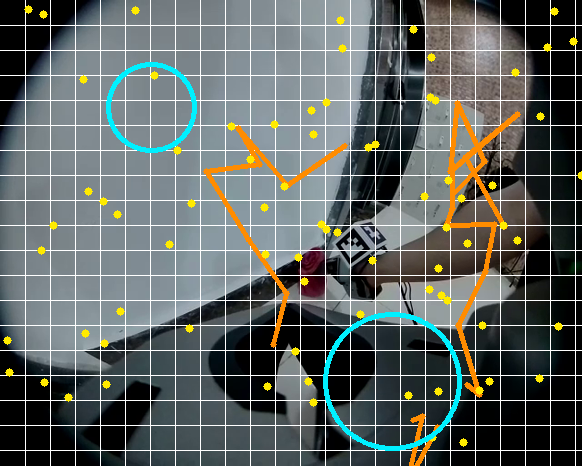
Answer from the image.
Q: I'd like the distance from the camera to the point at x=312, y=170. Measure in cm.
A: It's roughly 25.8cm from the lens.
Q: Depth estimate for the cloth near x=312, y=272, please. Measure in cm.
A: The camera is 34.1cm from the cloth near x=312, y=272.
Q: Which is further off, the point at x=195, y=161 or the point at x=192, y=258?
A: The point at x=192, y=258 is the more distant one.
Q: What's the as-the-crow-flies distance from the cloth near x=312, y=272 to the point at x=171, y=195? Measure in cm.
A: They're about 32.5cm apart.
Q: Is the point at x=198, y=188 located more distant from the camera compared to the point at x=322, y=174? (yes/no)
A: no
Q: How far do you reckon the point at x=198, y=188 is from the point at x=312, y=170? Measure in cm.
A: Just about 20.4cm.
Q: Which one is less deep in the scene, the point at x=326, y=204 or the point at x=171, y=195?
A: The point at x=171, y=195.
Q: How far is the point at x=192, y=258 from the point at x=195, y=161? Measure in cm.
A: I get 13.0cm.
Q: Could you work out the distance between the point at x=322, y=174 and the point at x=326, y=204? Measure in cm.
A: Approximately 9.6cm.
